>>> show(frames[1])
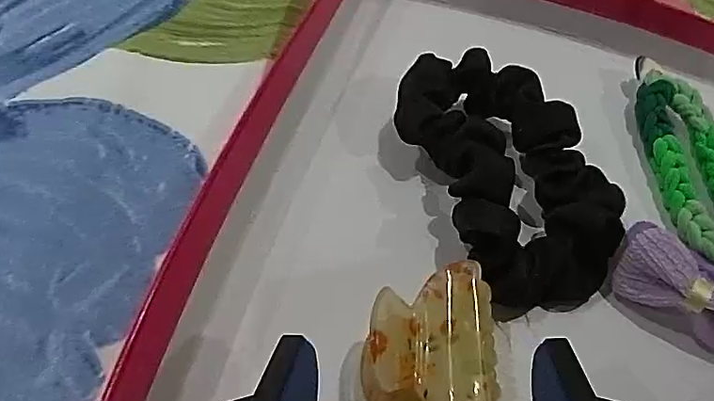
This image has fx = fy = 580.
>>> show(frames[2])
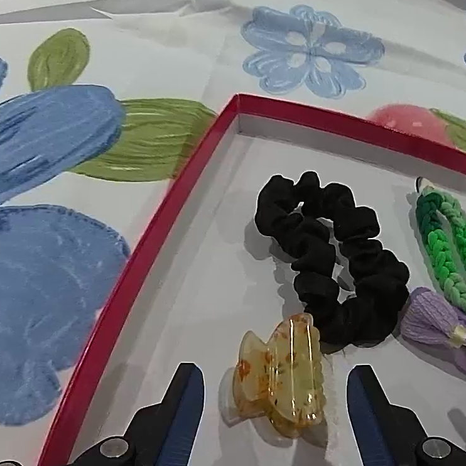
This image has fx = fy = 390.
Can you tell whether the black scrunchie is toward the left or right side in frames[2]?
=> right
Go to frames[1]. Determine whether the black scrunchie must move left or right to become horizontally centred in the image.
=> left
